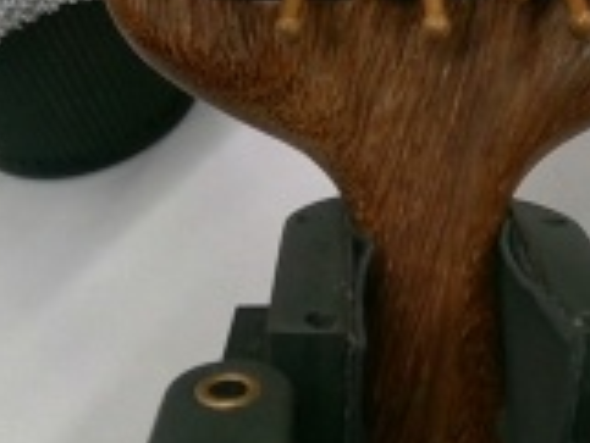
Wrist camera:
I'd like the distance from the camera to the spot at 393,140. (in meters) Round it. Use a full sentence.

Along the camera's viewing axis, the spot at 393,140 is 0.08 meters out.

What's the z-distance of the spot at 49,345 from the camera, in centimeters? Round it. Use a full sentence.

Along the camera's viewing axis, the spot at 49,345 is 21 centimeters out.

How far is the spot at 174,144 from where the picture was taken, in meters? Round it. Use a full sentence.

From the viewpoint of this photo, the spot at 174,144 is 0.25 meters away.

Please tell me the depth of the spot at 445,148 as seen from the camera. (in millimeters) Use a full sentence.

The distance from the camera to the spot at 445,148 is 81 millimeters.

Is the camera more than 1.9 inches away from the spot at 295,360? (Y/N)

Y

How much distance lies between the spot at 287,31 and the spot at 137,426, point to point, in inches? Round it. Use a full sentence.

The spot at 287,31 and the spot at 137,426 sit about 6 inches from each other.

